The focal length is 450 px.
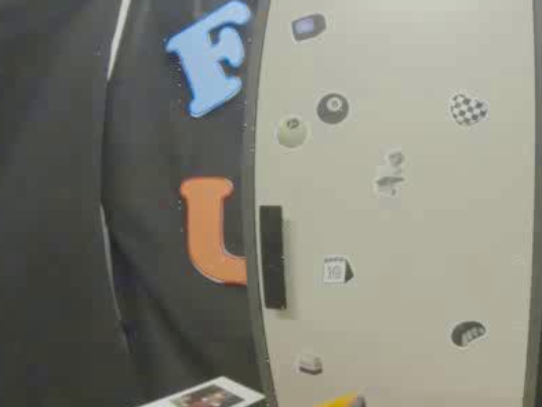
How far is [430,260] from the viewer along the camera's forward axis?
50.6 centimetres

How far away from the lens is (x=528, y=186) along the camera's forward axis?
0.455 metres

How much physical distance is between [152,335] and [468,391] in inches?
41.13

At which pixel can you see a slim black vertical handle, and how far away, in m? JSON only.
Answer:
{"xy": [272, 257], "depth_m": 0.572}

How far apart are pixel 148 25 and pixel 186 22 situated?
0.519 feet

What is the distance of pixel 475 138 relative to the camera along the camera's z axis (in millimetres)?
473

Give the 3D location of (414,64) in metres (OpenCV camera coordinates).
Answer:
(0.159, -0.194, 0.490)

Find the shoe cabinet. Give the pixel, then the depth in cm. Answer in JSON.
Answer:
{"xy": [397, 228], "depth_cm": 51.6}

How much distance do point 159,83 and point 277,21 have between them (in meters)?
0.893

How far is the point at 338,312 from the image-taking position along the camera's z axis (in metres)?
0.555

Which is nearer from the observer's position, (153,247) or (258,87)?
(258,87)

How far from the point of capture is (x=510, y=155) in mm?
459

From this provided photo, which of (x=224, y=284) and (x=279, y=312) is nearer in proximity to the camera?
(x=279, y=312)

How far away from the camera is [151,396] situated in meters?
1.341

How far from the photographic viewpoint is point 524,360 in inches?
18.58

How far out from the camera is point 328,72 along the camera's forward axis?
0.528m

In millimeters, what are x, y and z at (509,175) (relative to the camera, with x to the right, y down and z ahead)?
(274, -40, 462)

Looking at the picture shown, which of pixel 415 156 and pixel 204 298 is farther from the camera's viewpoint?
pixel 204 298

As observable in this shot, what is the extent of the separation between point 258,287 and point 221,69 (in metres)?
0.898
